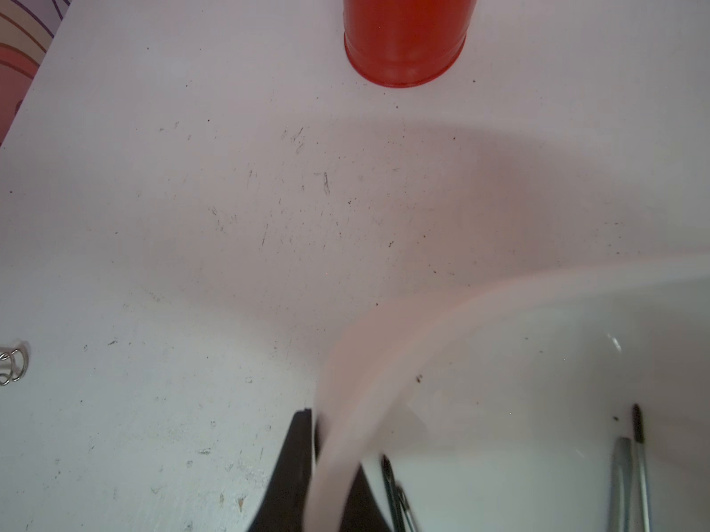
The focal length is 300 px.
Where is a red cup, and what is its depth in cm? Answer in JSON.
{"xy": [403, 39], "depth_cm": 19.2}
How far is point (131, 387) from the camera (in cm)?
20.3
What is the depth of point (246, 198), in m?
0.223
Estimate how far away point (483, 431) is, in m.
0.162
